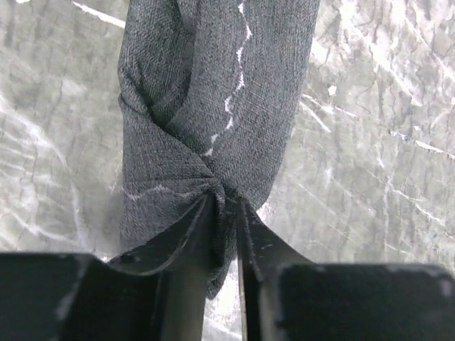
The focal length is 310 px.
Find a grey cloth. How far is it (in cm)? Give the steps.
Pixel: (217, 43)
Edges: (121, 107), (287, 139)
Size in the image = sqrt((287 - 121)^2 + (139 - 107)^2) = 169 px
Physical size ≈ 7.8 cm
Depth = focal length * physical size / size in the image = 310 * 7.8 / 169 = 14.3 cm
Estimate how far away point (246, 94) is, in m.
0.139
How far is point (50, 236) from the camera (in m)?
0.152
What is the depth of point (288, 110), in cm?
15.1
